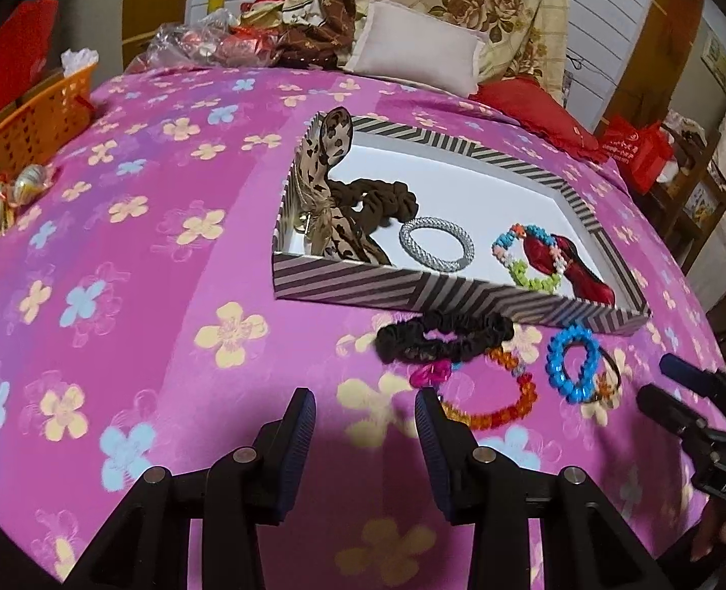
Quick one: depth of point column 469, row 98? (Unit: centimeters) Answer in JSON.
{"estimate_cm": 74.7}
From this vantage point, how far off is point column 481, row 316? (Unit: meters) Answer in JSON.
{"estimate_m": 0.187}
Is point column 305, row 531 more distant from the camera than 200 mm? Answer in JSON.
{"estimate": false}
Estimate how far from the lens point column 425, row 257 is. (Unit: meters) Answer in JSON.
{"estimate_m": 0.212}
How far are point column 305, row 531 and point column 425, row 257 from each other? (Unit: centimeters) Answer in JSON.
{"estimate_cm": 18.1}
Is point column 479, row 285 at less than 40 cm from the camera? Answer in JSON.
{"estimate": true}
